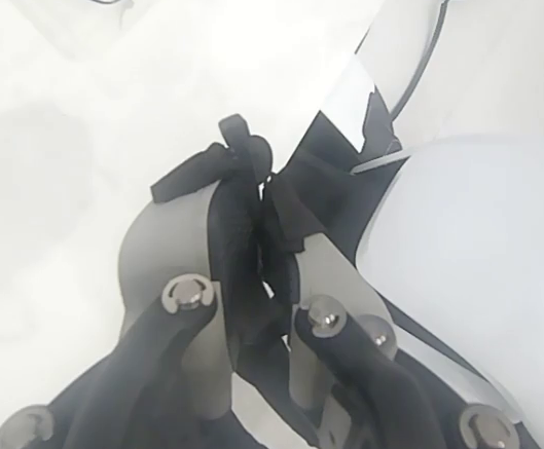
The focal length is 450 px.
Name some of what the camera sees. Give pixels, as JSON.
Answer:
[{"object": "black zip tie", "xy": [239, 138]}]

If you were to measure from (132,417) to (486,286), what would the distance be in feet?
1.002

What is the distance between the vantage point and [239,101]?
0.317 m

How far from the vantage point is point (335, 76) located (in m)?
0.362

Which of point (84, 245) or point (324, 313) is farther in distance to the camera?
point (84, 245)

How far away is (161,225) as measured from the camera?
10.7 centimetres

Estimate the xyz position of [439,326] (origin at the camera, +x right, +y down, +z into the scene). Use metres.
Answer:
(0.123, 0.074, 0.345)

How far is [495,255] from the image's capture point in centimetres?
32.8

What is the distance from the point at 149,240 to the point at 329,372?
0.049m

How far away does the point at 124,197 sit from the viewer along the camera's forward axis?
29.1cm

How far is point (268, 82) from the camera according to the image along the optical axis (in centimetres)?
32.7

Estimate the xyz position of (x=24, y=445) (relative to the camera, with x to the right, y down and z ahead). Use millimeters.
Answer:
(-39, 34, 74)

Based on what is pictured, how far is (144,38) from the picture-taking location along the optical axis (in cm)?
26.3

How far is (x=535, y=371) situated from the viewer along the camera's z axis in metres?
0.295

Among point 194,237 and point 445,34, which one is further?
point 445,34

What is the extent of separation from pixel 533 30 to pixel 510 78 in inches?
8.28

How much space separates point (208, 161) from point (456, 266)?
0.919 feet

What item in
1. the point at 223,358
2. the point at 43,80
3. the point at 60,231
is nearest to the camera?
the point at 223,358
